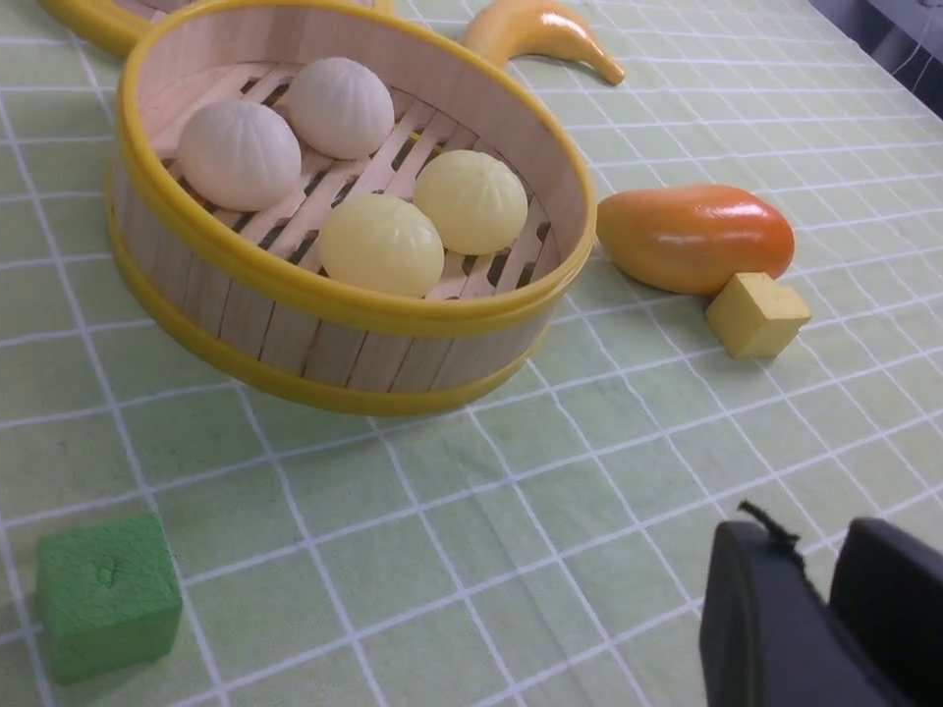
If this scene were split into depth-ordered layers for compositing, would the layer for the green cube at (x=109, y=595) sit below the layer for the yellow cube at (x=755, y=312)?
No
In a nearest-first ordering of the green cube at (x=109, y=595) and the yellow cube at (x=755, y=312) by distance from the camera, would placing the yellow cube at (x=755, y=312) second be correct or wrong?
Correct
A person facing toward the camera: which side of the yellow cube at (x=755, y=312) is the green cube at (x=109, y=595) on for them, right or left?
Right
If you rotated the image a full 360 degrees, which side of the yellow cube at (x=755, y=312) would the green cube at (x=109, y=595) be on, right or left?
Left
If y increases upward from the bottom of the image, is the y of the yellow cube at (x=755, y=312) minus the y of the green cube at (x=109, y=595) positive or negative?
Positive
